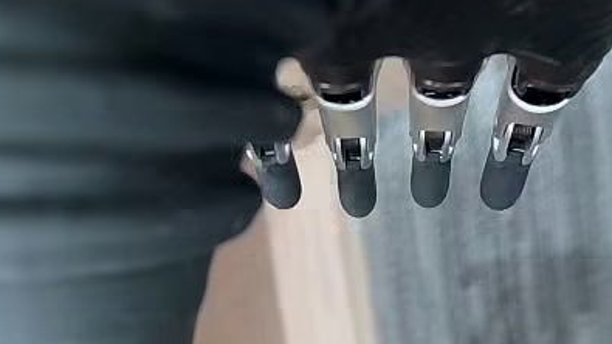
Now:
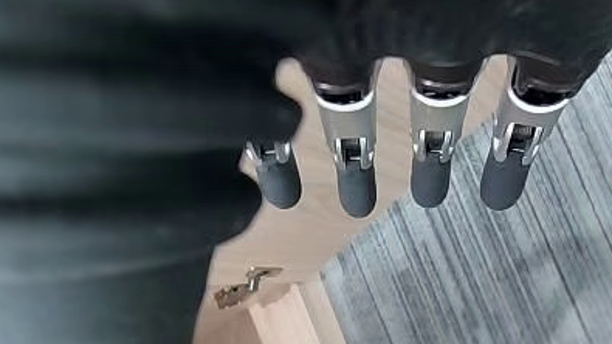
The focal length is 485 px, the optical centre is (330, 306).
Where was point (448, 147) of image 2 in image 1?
on the gripper
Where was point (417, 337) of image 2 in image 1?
[448, 241]
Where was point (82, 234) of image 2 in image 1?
on the gripper
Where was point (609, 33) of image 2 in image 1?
on the gripper
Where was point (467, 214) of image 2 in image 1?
hidden
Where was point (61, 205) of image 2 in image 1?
on the gripper
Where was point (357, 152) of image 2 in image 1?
on the gripper
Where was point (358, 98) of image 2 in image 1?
on the gripper
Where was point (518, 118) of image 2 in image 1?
on the gripper
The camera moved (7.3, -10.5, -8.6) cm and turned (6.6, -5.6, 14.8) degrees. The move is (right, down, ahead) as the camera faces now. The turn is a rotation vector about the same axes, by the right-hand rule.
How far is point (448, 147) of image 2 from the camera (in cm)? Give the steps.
In image 1: it moves with the camera, so can't triangulate
Depth by eye ≈ 16.3 cm
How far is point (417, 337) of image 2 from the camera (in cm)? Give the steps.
In image 1: (448, 241)
Lens distortion: small
With the camera's turn undone = (448, 241) rotated by (-6.6, 5.6, -14.8) degrees = (483, 261)
Shift in y = 261 − 337 = -76 px
Pixels from centre = 261 − 306 = -45 px
Depth = (focal length × move down − pixels from centre × move ahead) / shift = (485 × (-10.5) − (-45) × (-8.6)) / (-76) = (-5092.5 − 387) / (-76) = -5479.5 / (-76) = 72.1 cm
